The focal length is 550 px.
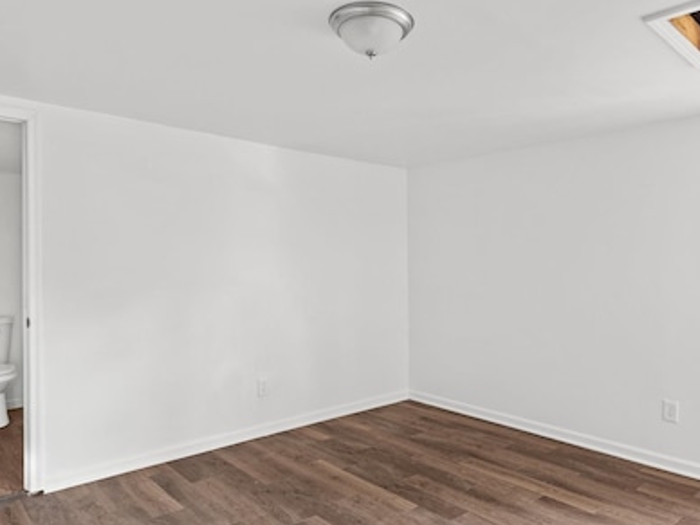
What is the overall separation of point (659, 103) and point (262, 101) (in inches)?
90.7

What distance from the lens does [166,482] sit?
135 inches

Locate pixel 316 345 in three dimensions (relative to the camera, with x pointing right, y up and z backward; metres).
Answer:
(-0.27, -0.71, -4.68)

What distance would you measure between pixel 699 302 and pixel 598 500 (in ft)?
4.56

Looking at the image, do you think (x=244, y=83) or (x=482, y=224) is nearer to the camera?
(x=244, y=83)

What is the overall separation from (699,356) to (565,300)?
0.99 m

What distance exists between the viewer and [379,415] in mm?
4788

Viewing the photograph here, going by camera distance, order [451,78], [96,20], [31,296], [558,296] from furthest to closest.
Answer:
[558,296] > [31,296] > [451,78] > [96,20]

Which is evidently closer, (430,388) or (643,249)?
(643,249)

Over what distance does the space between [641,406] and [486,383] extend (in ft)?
4.36

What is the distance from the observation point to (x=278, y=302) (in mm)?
4449

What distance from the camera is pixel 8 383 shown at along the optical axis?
4975 millimetres

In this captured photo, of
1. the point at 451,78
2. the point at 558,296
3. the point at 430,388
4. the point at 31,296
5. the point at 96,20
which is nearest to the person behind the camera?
the point at 96,20

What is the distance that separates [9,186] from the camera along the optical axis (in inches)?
212

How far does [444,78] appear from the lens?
282cm

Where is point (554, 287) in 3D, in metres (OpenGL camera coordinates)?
(1.57, -0.19, -4.08)

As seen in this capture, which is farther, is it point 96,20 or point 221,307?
point 221,307

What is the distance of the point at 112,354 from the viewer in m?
3.64

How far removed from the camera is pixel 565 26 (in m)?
2.18

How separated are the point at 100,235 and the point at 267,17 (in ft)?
6.71

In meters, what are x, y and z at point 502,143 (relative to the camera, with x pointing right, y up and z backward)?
(1.19, 0.92, -4.19)

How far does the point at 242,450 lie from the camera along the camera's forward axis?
13.1ft

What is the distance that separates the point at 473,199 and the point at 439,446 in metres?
2.08
